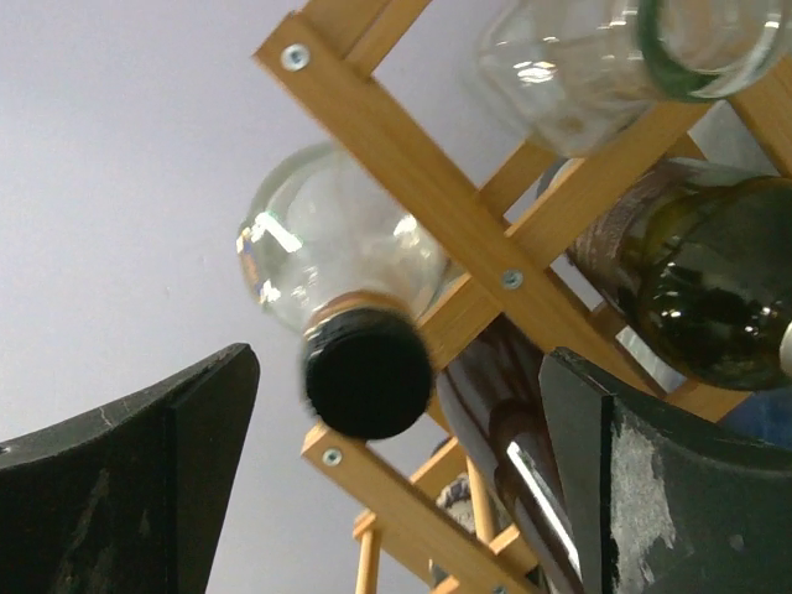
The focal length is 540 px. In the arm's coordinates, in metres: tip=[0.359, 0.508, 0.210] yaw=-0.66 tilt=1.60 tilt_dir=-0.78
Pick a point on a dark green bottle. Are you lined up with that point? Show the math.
Dark green bottle: pixel (740, 285)
Going straight down, the gripper lands at: (774, 370)
Gap right in the image ≈ 0.022 m (measured parallel to the ground, though from here the point appears left of the landing spot)
Gap up in the image ≈ -0.011 m (measured parallel to the ground, though from here the point appears above the landing spot)
Image right, in the arm's axes = (cos(yaw), sin(yaw)) = (cos(-0.66), sin(-0.66)) = (0.790, -0.613)
Image up, in the arm's axes = (-sin(yaw), cos(yaw)) = (0.613, 0.790)
Move = gap right × image right + gap up × image up = 0.022 × (0.790, -0.613) + (-0.011) × (0.613, 0.790) = (0.011, -0.022) m
Goal = tip + move = (0.359, 0.508) + (0.011, -0.022) = (0.370, 0.486) m
Distance to move = √(0.011² + (-0.022)²) = 0.025 m
Lined up (within 0.02 m)? 0.025 ≥ 0.02, so no
